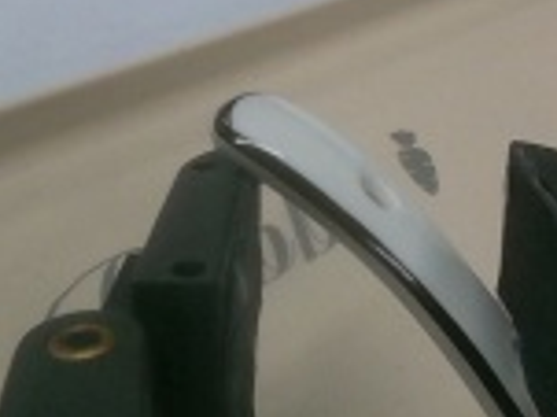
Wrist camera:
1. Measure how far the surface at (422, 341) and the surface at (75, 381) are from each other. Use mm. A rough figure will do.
99
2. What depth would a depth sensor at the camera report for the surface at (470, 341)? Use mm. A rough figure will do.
89
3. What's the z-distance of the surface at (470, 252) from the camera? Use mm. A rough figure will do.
170
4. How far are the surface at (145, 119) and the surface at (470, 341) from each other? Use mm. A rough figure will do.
107
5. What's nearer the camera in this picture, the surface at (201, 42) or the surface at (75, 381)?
surface at (75, 381)
